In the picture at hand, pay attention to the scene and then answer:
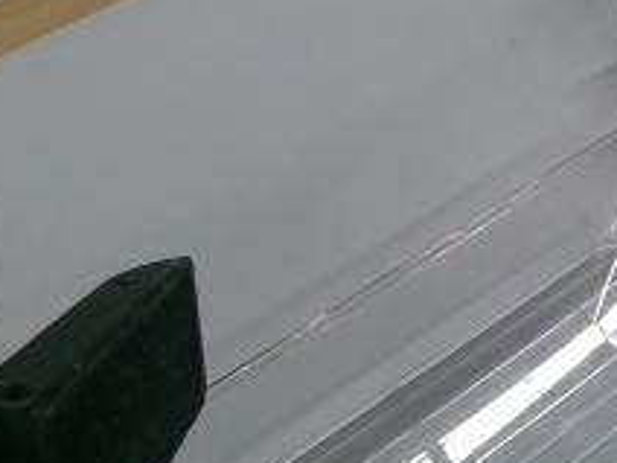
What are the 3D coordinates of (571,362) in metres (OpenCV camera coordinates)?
(0.099, 0.049, 0.224)

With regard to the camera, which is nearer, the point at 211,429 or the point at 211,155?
the point at 211,429

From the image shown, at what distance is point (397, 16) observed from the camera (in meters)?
0.35

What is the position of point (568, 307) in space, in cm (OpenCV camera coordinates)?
(10.3, 3.0, 23.6)

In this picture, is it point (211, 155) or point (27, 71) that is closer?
point (211, 155)

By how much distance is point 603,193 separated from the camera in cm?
26.1

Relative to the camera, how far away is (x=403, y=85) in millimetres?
319

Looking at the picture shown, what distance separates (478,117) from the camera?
0.30 metres

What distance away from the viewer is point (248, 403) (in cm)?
24.4

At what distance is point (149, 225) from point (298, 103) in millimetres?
94

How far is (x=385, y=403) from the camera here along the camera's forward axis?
23.2 centimetres

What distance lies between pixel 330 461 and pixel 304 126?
162 mm

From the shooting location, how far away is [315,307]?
0.26 metres

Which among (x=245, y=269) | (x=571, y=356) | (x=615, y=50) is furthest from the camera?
(x=615, y=50)

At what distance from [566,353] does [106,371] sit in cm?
19.6

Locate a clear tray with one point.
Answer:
(551, 452)

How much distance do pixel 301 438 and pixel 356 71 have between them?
0.19 metres

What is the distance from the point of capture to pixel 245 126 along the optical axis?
324mm
